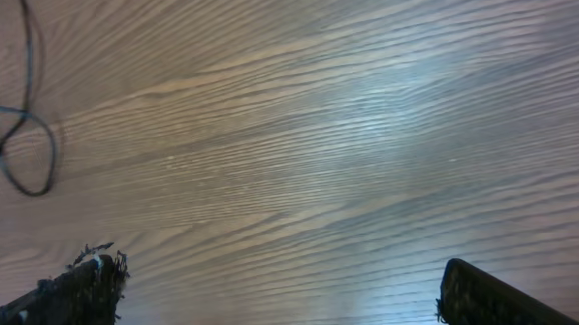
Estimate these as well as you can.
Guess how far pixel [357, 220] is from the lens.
roughly 30.4 cm
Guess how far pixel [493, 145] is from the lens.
roughly 26.3 cm
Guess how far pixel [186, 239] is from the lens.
roughly 36.9 cm
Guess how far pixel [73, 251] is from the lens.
roughly 43.0 cm
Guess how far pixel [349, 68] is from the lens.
roughly 29.5 cm
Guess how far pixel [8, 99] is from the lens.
roughly 44.9 cm
